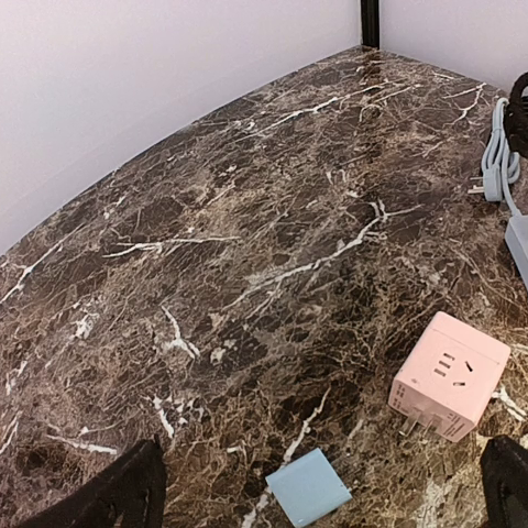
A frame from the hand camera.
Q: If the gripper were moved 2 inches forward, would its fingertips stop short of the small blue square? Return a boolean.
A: True
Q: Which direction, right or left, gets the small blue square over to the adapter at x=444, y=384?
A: Right
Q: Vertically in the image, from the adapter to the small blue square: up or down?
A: Down
